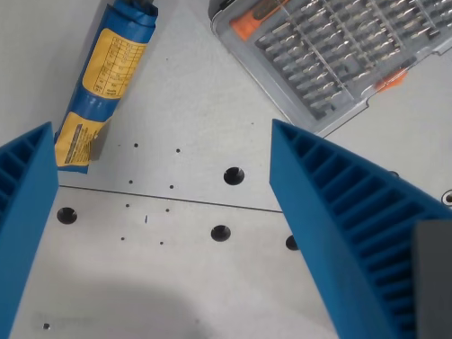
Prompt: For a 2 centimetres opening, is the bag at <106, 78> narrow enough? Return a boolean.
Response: False

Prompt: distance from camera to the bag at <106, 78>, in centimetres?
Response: 39.8

